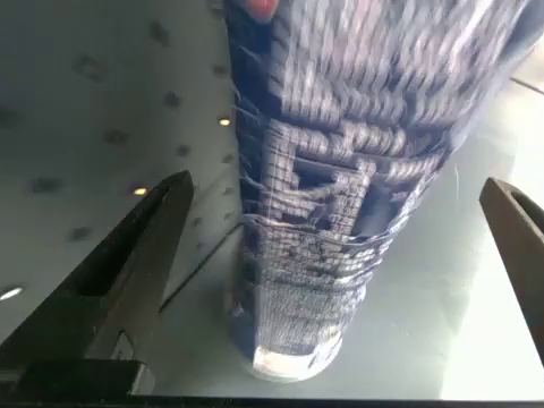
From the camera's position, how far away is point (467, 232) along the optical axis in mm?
258

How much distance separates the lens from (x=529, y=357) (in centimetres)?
20.4

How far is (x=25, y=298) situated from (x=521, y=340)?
9.88 inches

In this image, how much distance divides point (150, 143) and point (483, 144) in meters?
0.30

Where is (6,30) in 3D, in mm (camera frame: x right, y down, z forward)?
(-54, -35, 80)

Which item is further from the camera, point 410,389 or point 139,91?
point 410,389

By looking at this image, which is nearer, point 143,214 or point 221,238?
point 143,214

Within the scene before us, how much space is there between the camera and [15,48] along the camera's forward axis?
0.08m

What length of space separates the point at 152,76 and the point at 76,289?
0.07m

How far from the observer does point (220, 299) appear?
0.680 ft

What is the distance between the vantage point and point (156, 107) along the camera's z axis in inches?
5.02

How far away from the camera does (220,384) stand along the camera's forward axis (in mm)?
182

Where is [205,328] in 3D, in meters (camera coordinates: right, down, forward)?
(-0.034, 0.065, 0.197)

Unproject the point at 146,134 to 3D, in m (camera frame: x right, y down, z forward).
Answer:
(-0.042, -0.024, 0.130)

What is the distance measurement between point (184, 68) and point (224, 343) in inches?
5.32

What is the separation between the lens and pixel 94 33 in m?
0.10

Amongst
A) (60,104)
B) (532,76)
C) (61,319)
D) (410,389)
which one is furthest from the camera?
(532,76)

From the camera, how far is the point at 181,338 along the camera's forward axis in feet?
0.63

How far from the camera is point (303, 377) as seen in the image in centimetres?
18.2

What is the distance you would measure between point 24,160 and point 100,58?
0.03 meters

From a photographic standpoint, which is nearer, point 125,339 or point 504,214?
point 125,339

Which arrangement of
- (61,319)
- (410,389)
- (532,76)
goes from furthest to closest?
(532,76) → (410,389) → (61,319)

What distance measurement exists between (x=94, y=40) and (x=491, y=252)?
26.2 cm
